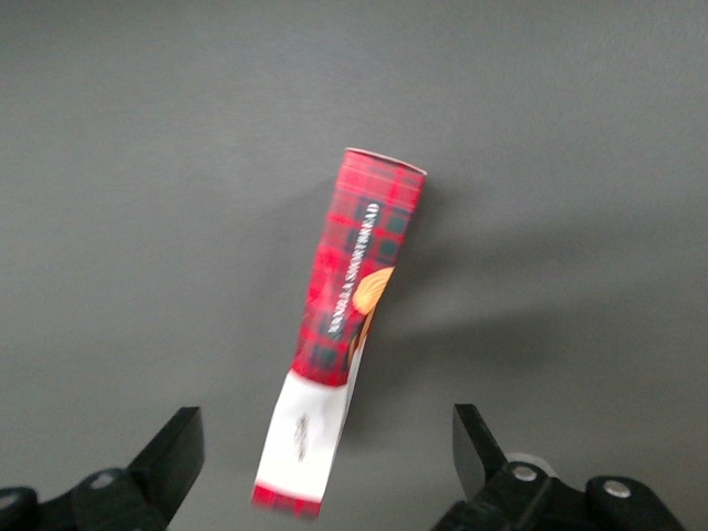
Question: Tell me the distance from the viewpoint to point <591, 485>.
Answer: Along the camera's viewing axis, point <591, 485> is 3.8 inches out.

Question: am i right that point <241, 371> is further from camera than point <306, 479>
True or false?
Answer: True

Question: Is the separation between point <194, 202> and the camera under 7 inches? True or false?
Answer: False

Question: In this picture, how far from the camera is point <204, 320>?
Answer: From the lens, point <204, 320> is about 13.2 inches away.

Question: Less than 18 inches from the camera: is that where point <470, 291> is? True or false?
Answer: True

Question: Estimate the true distance between point <306, 479> and point <591, 485>.
Answer: distance from point <306, 479> to point <591, 485> is roughly 7.1 inches

Question: From where this photo was taken, how far away is point <510, 387>?
Answer: Point <510, 387> appears at a camera distance of 12.9 inches.

